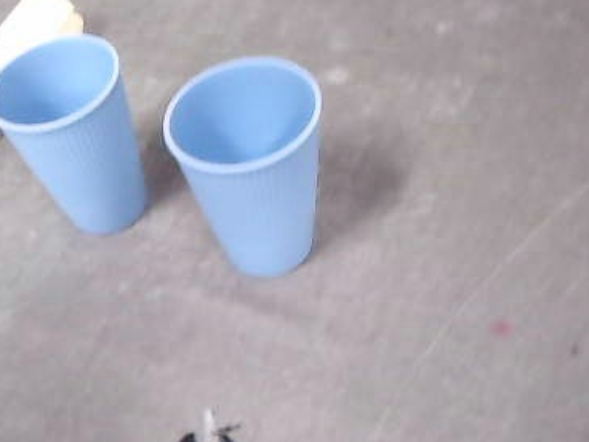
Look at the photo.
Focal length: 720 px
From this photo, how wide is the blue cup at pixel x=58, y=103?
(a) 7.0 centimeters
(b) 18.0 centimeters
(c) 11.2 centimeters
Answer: (a) 7.0 centimeters
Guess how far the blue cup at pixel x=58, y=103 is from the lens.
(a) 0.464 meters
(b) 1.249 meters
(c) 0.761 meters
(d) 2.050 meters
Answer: (a) 0.464 meters
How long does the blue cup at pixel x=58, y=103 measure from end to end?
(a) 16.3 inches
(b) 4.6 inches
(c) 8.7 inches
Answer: (b) 4.6 inches
